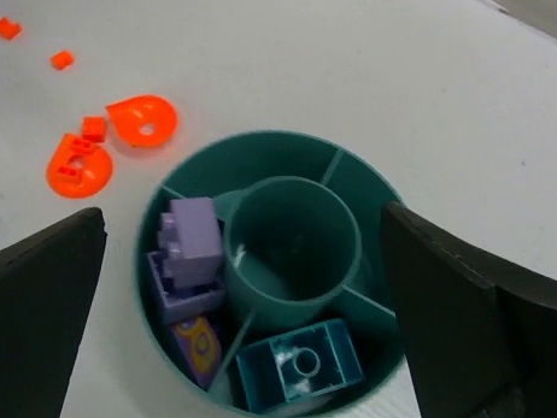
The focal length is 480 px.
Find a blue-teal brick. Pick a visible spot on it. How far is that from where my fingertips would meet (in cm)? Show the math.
Where the fingertips would meet: pixel (241, 216), depth ≈ 14.9 cm
Blue-teal brick: pixel (298, 369), depth ≈ 21.5 cm
Ahead = object depth - fingertip depth = 21.5 - 14.9 = 6.6 cm
Right of the fingertips ≈ 2.4 cm
Down from the fingertips ≈ 7.8 cm
Total distance = √(ahead² + right² + down²) = √(6.6² + 2.4² + 7.8²) = 10.5 cm
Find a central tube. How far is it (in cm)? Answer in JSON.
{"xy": [292, 235], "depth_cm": 27.8}
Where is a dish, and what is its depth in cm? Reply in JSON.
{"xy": [275, 136], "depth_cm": 28.3}
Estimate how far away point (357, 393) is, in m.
0.22
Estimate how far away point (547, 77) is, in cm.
46.2
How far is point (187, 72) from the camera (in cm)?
41.5
